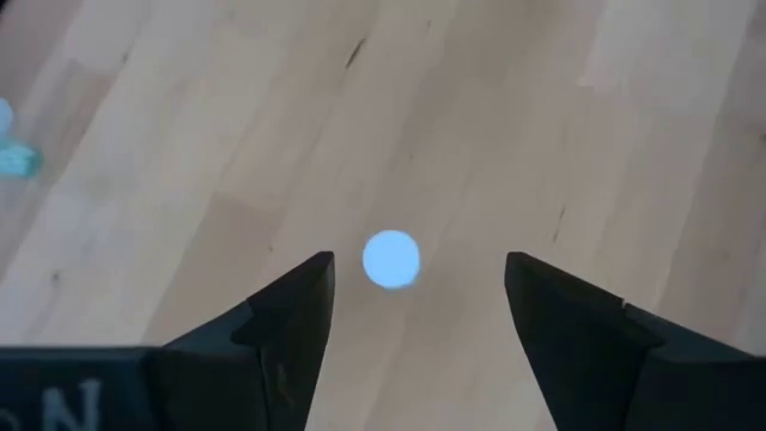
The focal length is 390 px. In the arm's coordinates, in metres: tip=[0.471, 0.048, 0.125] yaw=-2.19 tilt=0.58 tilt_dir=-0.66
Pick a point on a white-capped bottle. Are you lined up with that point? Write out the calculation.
White-capped bottle: pixel (391, 260)
Spot straight below the gripper: (403, 287)
Gap right in the image ≈ -0.005 m
Gap up in the image ≈ 0.012 m
Image right, in the arm's axes = (cos(yaw), sin(yaw)) = (cos(-2.19), sin(-2.19)) = (-0.580, -0.814)
Image up, in the arm's axes = (-sin(yaw), cos(yaw)) = (0.814, -0.580)
Move = gap right · image right + gap up · image up = -0.005 · (-0.580, -0.814) + 0.012 · (0.814, -0.580) = (0.013, -0.003) m
Goal = tip + move = (0.471, 0.048) + (0.013, -0.003) = (0.484, 0.045) m
Length of the move = √(0.013² + (-0.003)²) = 0.013 m
Lined up (within 0.02 m)? 0.013 < 0.02, so yes
